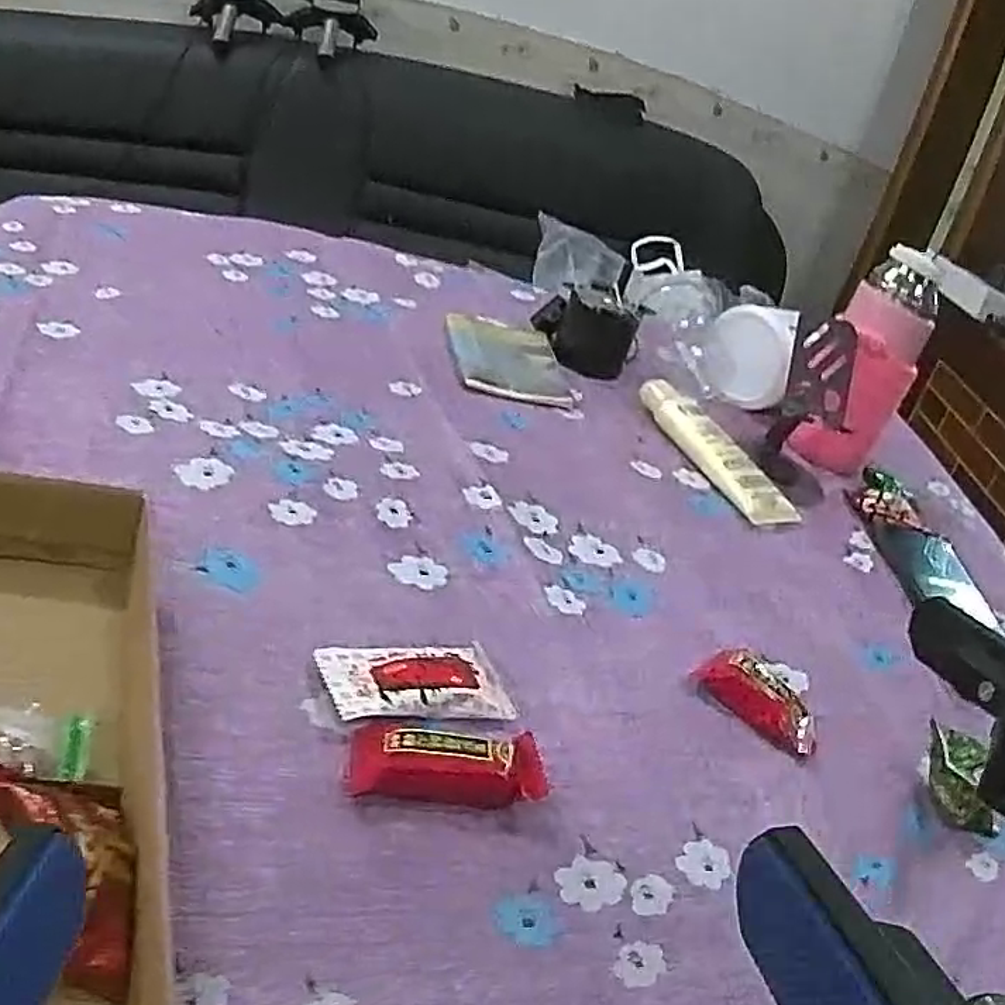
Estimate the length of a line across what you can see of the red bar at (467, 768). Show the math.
Real size ≈ 7.1 cm
Opposite edges: (345, 760), (546, 774)
Size in pixels = √((546 − 345)² + (774 − 760)²) = 201 px
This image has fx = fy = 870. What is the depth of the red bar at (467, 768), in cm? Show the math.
Depth = focal length × real size / size in pixels = 870 × 7.1 / 201 = 30.7 cm
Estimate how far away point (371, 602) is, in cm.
36.8
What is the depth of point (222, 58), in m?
1.28
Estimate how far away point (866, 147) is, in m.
1.62
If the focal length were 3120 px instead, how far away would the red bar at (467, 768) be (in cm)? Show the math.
Depth = focal length × real size / size in pixels = 3120 × 7.1 / 201 = 110.2 cm
